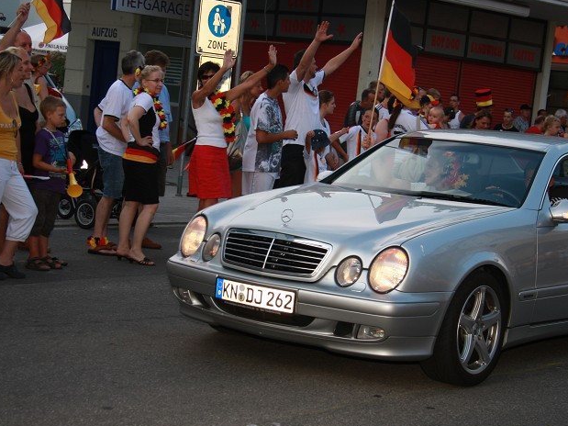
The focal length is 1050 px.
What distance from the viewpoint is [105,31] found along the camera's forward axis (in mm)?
27304

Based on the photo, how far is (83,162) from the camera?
12006 mm

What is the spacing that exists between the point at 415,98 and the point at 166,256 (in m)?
4.95

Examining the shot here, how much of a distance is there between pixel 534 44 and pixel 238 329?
22526mm

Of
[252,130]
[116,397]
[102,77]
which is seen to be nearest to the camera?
[116,397]

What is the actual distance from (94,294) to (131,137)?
2.07m

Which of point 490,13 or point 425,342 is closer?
point 425,342

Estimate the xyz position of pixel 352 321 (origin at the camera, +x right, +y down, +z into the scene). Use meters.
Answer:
(0.37, 0.58, 5.65)

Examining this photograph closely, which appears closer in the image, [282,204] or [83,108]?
[282,204]

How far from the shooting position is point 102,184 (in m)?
12.2

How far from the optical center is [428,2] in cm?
2378

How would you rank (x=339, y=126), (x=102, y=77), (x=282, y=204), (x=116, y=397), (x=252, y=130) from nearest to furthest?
1. (x=116, y=397)
2. (x=282, y=204)
3. (x=252, y=130)
4. (x=339, y=126)
5. (x=102, y=77)

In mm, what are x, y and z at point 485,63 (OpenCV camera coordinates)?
(4972, -3675, 25719)

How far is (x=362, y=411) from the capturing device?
17.9ft

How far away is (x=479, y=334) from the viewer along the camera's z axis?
20.0ft

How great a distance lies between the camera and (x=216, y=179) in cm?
1027

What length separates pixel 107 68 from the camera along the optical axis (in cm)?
2772

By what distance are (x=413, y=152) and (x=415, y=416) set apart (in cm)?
241

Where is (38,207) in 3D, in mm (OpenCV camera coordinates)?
(-2181, -54, 9505)

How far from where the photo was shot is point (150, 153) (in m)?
9.87

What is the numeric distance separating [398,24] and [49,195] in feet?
13.4

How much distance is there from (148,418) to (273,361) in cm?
149

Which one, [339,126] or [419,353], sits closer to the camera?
[419,353]
